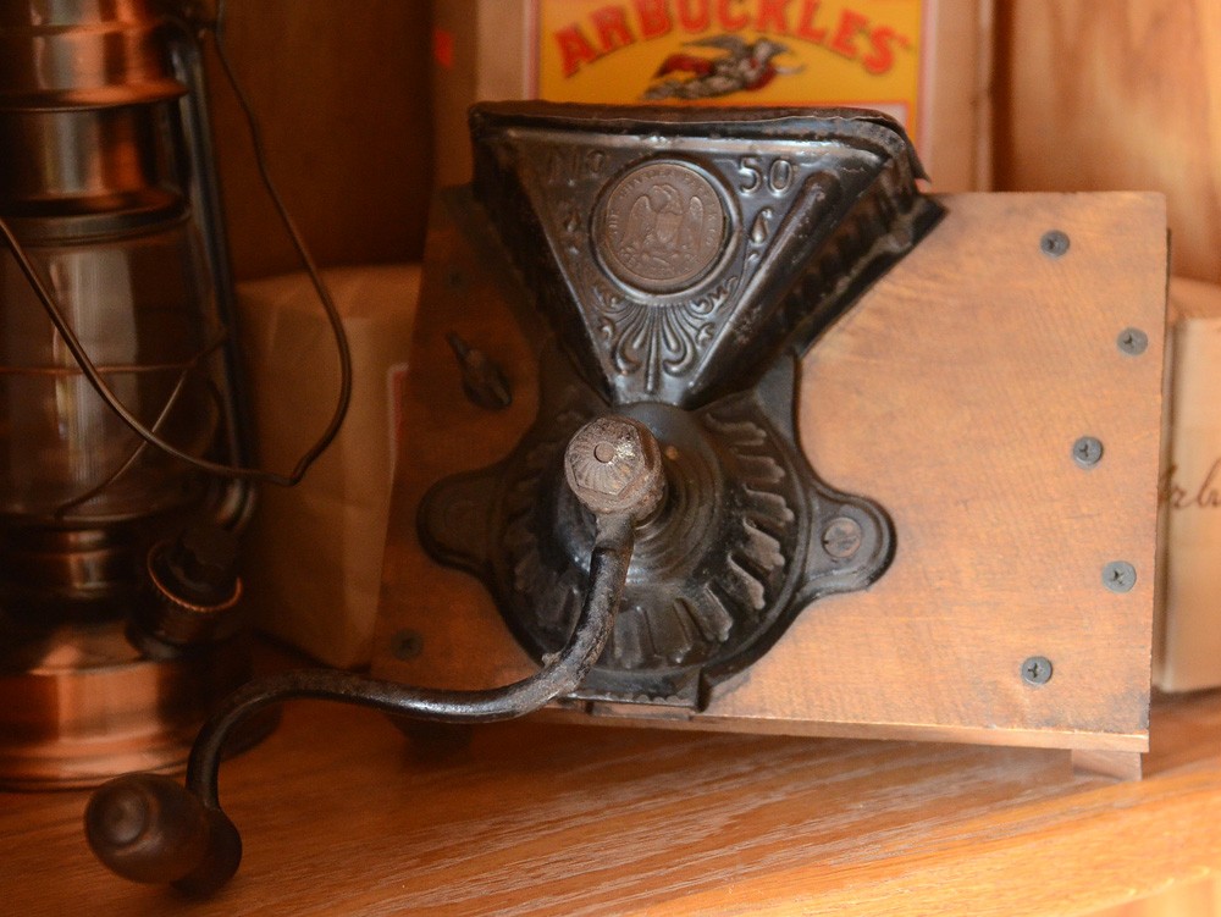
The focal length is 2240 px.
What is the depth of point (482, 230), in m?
0.76
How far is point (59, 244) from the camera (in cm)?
70.1
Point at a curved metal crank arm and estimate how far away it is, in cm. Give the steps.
Pixel: (197, 818)
Endpoints: (104, 862), (661, 496)
Apparent size = sqrt((661 - 104)^2 + (862 - 496)^2) = 666 px
Physical size ≈ 19.0 cm
Depth = focal length * physical size / apparent size = 2240 * 19.0 / 666 = 63.9 cm
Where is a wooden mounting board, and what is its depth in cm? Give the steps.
Pixel: (912, 443)
Endpoints: (393, 529), (1156, 462)
Apparent size = sqrt((1156 - 393)^2 + (529 - 462)^2) = 766 px
Physical size ≈ 24.2 cm
Depth = focal length * physical size / apparent size = 2240 * 24.2 / 766 = 70.8 cm
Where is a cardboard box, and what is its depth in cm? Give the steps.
Pixel: (348, 478)
Endpoints: (315, 657), (333, 269)
Apparent size = sqrt((333 - 315)^2 + (657 - 269)^2) = 388 px
Physical size ≈ 13.9 cm
Depth = focal length * physical size / apparent size = 2240 * 13.9 / 388 = 80.2 cm
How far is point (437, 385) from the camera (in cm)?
74.9
